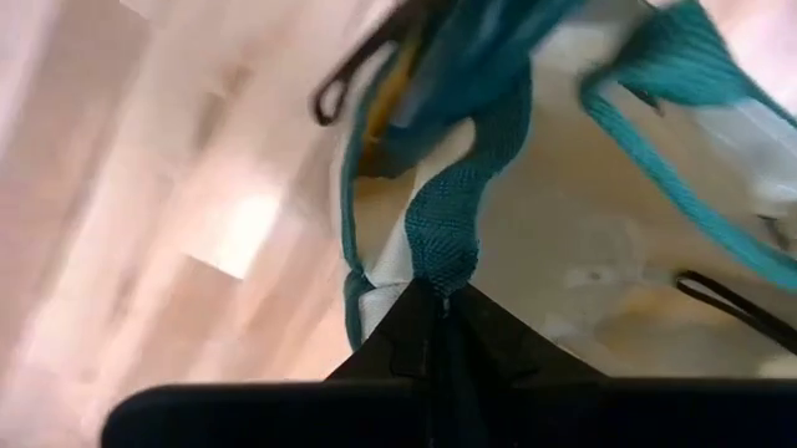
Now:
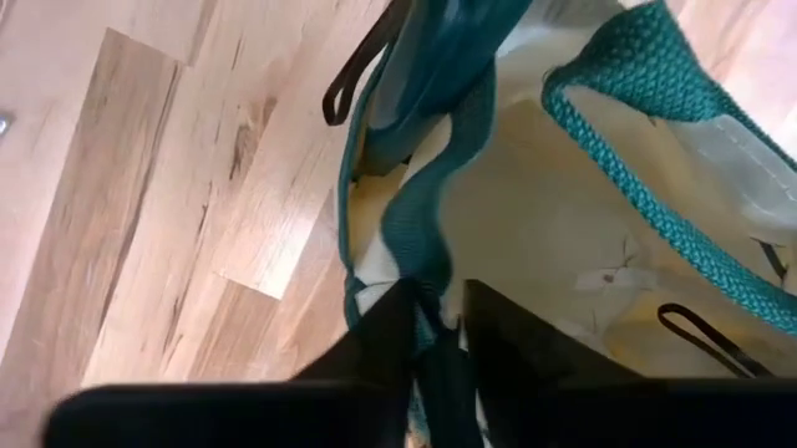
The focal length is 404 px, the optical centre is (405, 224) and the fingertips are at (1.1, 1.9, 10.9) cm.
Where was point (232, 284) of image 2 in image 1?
[190, 260]
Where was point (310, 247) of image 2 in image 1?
[276, 226]
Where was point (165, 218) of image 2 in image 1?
[120, 186]
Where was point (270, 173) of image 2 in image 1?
[240, 148]
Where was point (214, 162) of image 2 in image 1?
[180, 131]
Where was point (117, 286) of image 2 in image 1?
[62, 254]
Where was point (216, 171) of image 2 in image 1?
[179, 140]
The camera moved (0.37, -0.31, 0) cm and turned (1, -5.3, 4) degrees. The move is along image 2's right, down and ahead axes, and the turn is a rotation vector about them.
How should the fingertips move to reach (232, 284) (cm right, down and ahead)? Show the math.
Match in image 1: (190, 260)
Lens distortion: small
Corrected for the turn = (190, 260) rotated by (-1, 5.3, -4) degrees = (239, 278)
Shift in x = 239 − 232 = 7 px, too small to triangulate
Estimated depth ≈ 23.1 cm
Right of the camera = (x − centre x) × depth / focal length = (232 − 405) × 23.1 / 404 = -9.9 cm
Down from the camera = (y − centre y) × depth / focal length = (284 − 224) × 23.1 / 404 = 3.4 cm
Offset = (right, down, depth) − fingertips = (-9.9, 3.4, 23.1) − (1.1, 1.9, 10.9) = (-11.0, 1.5, 12.2) cm
Between the fingers? no
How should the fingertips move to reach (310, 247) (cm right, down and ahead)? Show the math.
Match in image 1: (276, 226)
Lens distortion: small
Corrected for the turn = (276, 226) rotated by (-1, 5.3, -4) degrees = (317, 240)
Shift in x = 317 − 310 = 7 px, too small to triangulate
Estimated depth ≈ 23.0 cm
Right of the camera = (x − centre x) × depth / focal length = (310 − 405) × 23.0 / 404 = -5.4 cm
Down from the camera = (y − centre y) × depth / focal length = (247 − 224) × 23.0 / 404 = 1.3 cm
Offset = (right, down, depth) − fingertips = (-5.4, 1.3, 23.0) − (1.1, 1.9, 10.9) = (-6.5, -0.6, 12.1) cm
Between the fingers? no
